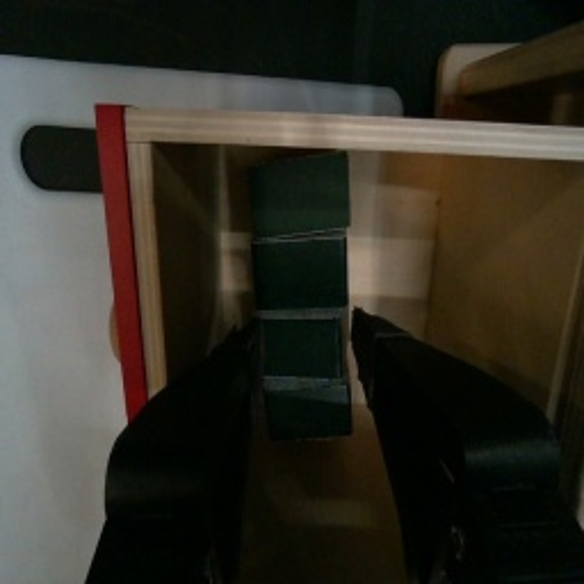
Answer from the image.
From the viewpoint of this photo, the spot at pixel [372, 304] is 0.18 metres away.
The spot at pixel [37, 268] lies at roughly 0.17 metres from the camera.
The camera sees the spot at pixel [117, 407] at a depth of 0.19 metres.
